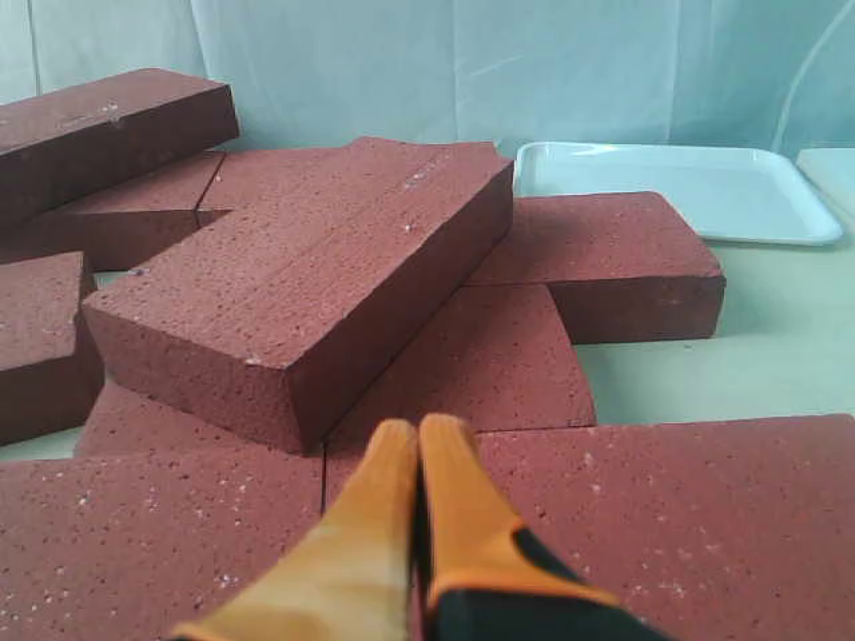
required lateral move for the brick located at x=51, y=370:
Left
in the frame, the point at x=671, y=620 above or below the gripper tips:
Below
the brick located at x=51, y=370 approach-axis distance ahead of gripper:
0.22 meters
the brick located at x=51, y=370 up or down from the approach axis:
Down
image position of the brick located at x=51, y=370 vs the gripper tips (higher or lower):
Higher
